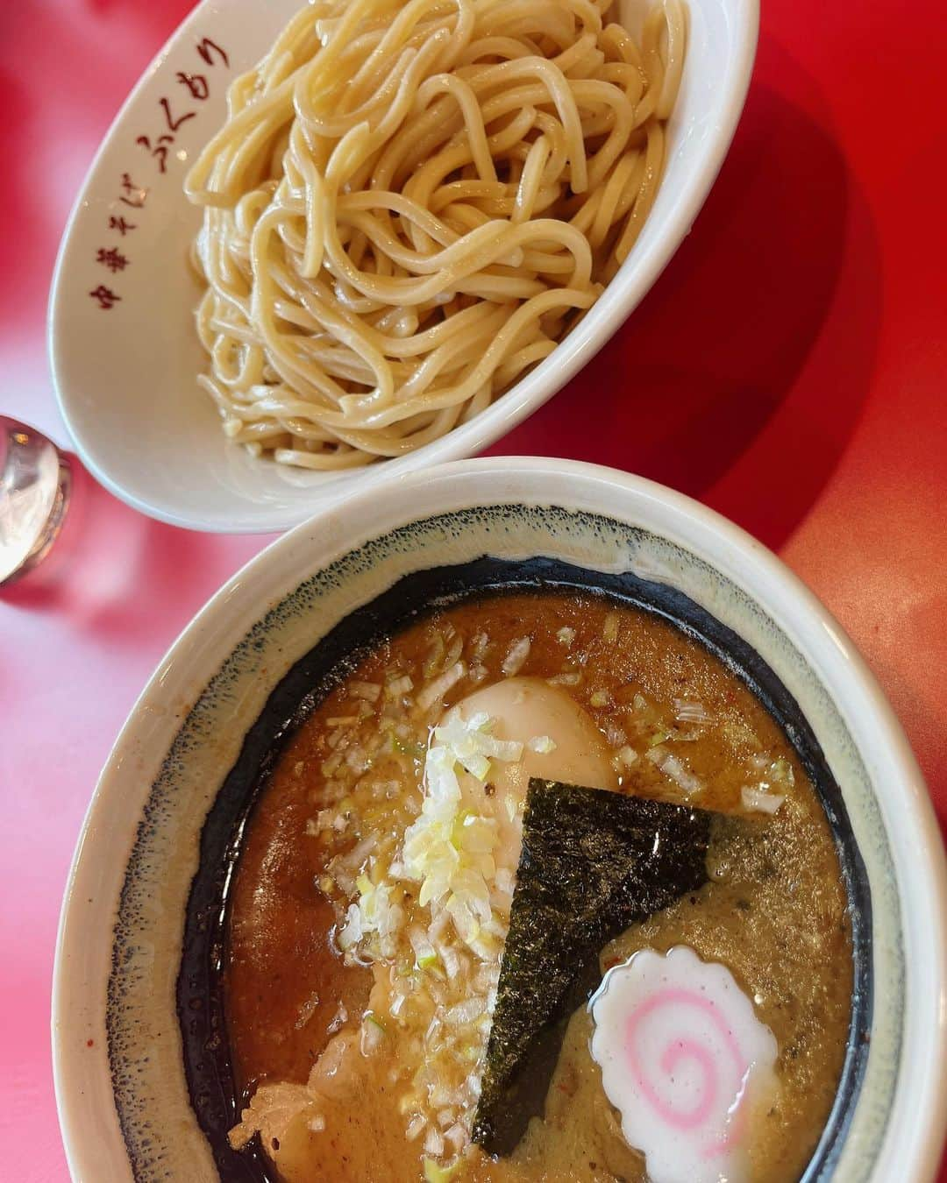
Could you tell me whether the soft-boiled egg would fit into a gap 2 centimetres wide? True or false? false
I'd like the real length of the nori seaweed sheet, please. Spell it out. eight centimetres
